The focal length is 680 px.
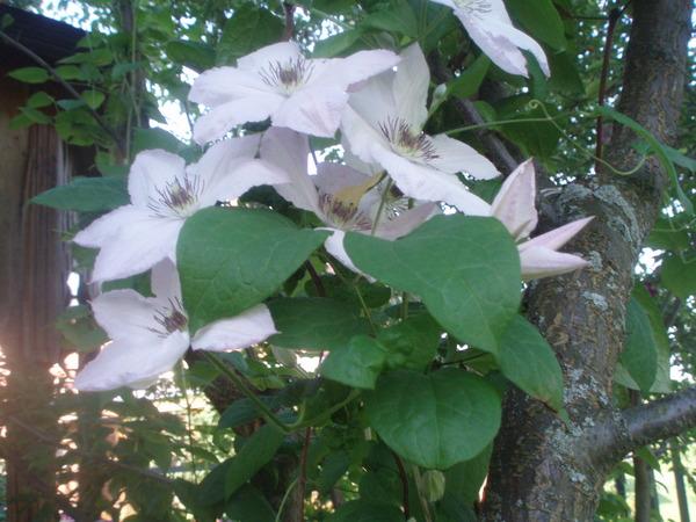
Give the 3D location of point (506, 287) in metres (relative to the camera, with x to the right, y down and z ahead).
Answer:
(0.07, 0.01, 0.32)

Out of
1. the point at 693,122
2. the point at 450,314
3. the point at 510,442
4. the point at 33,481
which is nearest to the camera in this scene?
the point at 450,314

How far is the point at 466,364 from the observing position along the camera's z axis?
1.76ft

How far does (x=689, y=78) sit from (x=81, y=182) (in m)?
1.48

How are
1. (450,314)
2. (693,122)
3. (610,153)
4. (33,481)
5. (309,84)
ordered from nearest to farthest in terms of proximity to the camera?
(450,314) → (309,84) → (610,153) → (33,481) → (693,122)

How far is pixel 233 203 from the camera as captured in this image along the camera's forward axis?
1.93 feet

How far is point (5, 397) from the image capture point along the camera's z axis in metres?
1.18

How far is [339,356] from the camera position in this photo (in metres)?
0.37

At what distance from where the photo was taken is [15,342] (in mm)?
1609

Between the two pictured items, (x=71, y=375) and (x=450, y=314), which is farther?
(x=71, y=375)

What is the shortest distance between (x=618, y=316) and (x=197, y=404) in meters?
1.76

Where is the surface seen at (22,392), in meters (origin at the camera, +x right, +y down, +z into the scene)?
(-0.57, 0.23, 1.19)

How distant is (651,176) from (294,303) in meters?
0.47

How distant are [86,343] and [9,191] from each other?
0.96 metres

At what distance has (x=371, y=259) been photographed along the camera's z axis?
0.34m

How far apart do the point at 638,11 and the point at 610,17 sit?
0.04 metres

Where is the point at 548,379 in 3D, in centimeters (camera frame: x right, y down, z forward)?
(12, 7, 39)

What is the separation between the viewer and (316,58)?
49cm

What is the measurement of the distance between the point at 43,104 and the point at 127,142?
1.23ft

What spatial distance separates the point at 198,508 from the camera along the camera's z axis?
2.28 feet

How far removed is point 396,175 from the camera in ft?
1.32

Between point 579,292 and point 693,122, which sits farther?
point 693,122

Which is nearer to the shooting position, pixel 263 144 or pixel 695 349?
pixel 263 144
